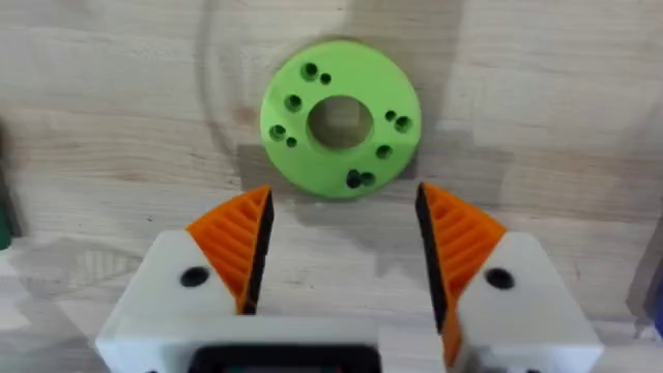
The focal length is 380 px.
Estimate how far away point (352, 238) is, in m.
0.264
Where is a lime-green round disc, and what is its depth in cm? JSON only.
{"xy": [339, 67], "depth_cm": 19.4}
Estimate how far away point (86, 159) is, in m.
0.242
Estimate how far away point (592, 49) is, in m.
0.206
